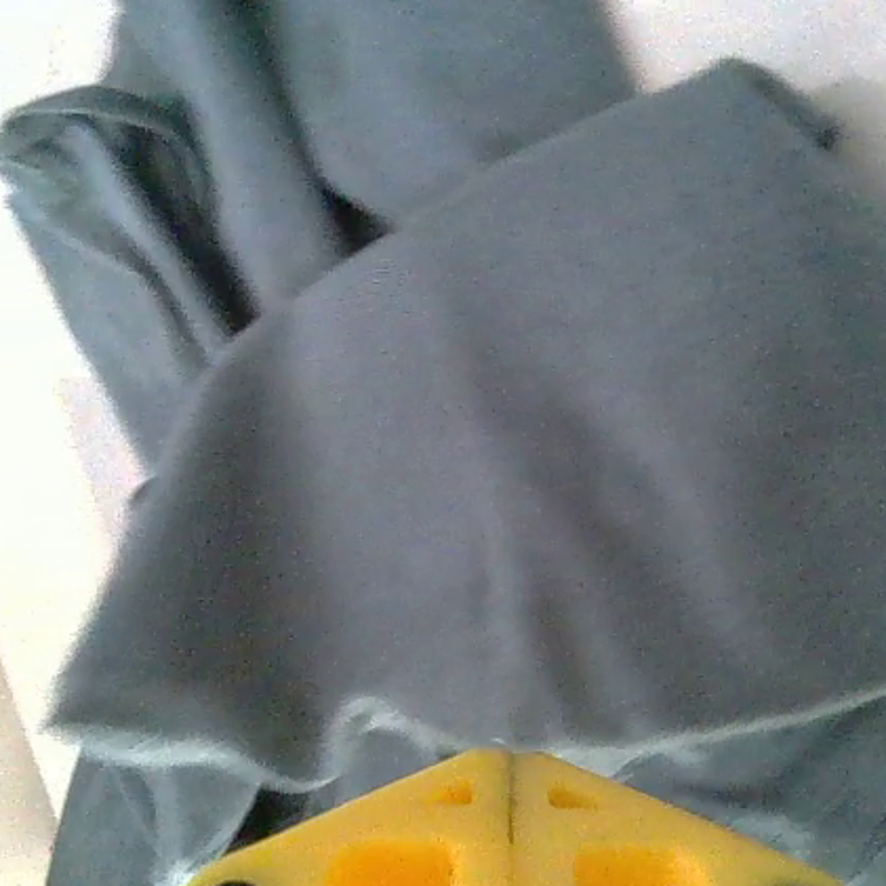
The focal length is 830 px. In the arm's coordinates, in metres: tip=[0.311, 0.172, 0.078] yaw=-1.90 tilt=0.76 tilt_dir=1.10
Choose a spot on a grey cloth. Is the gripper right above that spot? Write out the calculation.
Grey cloth: at (636, 470)
Going straight down, the gripper lands at: (628, 710)
Error right in the image: about -0.011 m
Error up in the image: about 0.027 m
Image right, in the arm's axes = (cos(yaw), sin(yaw)) = (cos(-1.90), sin(-1.90)) = (-0.323, -0.946)
Image up, in the arm's axes = (-sin(yaw), cos(yaw)) = (0.946, -0.323)
Move = error right * image right + error up * image up = -0.011 * (-0.323, -0.946) + 0.027 * (0.946, -0.323) = (0.029, 0.002) m
New position = tip + move = (0.311, 0.172) + (0.029, 0.002) = (0.340, 0.174) m
Length of the move = sqrt(0.029^2 + 0.002^2) = 0.029 m
Lined up (within 0.02 m)? 0.029 >= 0.02, so no
